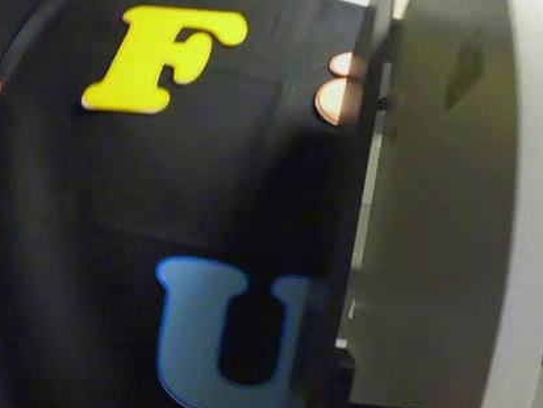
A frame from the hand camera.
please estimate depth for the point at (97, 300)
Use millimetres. The depth is 679 millimetres.
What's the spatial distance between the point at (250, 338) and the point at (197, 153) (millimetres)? approx 384 millimetres
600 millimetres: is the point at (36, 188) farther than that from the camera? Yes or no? Yes.
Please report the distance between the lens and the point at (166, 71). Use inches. The depth is 31.8 inches.
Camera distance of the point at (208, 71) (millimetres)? The depth is 808 millimetres.
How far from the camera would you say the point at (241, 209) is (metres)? Looks like 0.730 metres.
